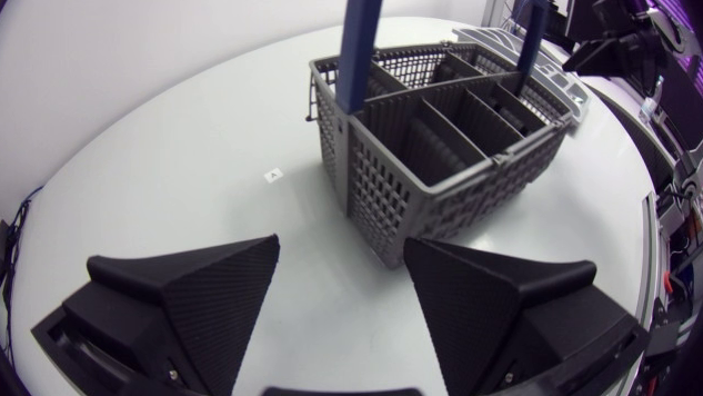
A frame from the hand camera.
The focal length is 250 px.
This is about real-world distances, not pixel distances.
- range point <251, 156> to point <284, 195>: 75 mm
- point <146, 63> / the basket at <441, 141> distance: 548 mm
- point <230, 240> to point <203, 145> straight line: 155 mm
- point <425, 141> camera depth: 171 mm
